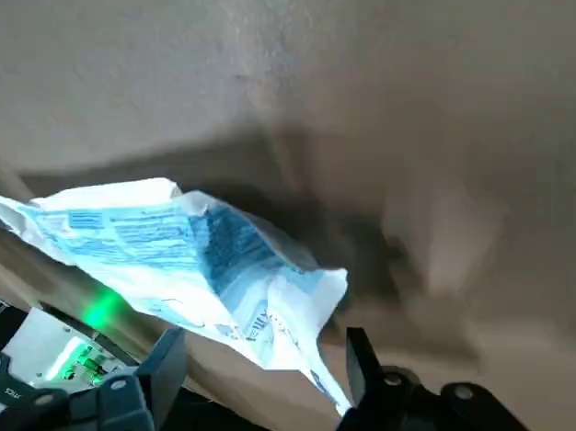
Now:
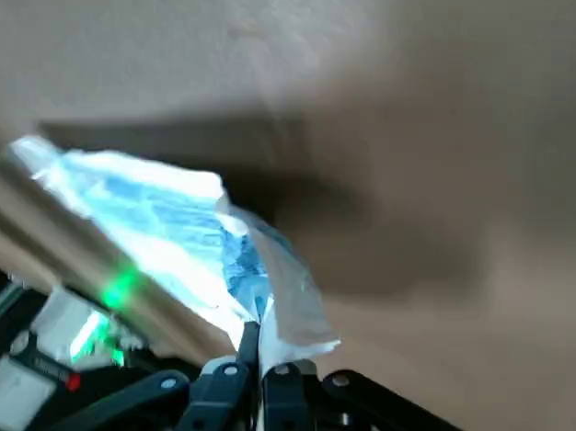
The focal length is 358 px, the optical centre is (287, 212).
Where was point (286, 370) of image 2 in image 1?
on the gripper
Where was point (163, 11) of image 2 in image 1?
out of view
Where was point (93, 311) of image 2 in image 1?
[73, 333]
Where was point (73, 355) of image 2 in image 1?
[48, 379]
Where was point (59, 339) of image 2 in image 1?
[34, 364]
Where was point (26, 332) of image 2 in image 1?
out of view
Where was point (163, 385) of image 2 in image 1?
on the gripper
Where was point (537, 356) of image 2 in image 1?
out of view
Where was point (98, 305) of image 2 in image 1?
[79, 325]
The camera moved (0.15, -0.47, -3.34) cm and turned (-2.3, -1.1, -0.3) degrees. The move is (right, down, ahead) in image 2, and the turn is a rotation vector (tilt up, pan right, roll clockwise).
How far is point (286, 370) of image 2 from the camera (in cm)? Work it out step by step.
Same point in image 1: it moves with the camera, so can't triangulate
Depth by eye ≈ 10.6 cm
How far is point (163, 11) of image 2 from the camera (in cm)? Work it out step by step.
Same point in image 1: out of view, so can't triangulate
Depth by eye ≈ 10.4 cm
